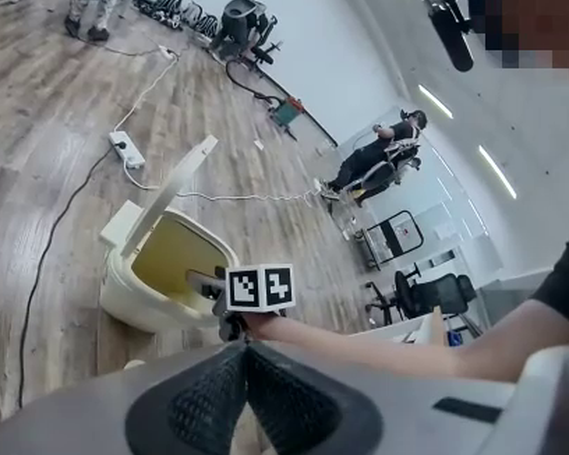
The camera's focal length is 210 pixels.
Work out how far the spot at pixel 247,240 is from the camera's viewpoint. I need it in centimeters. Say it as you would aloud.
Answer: One hundred twenty-two centimetres.
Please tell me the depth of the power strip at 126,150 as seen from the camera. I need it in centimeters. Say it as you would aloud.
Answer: Seventy-eight centimetres.
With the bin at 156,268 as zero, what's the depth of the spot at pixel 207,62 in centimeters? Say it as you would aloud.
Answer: One hundred eighty centimetres.
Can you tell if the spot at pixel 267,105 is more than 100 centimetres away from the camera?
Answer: Yes.
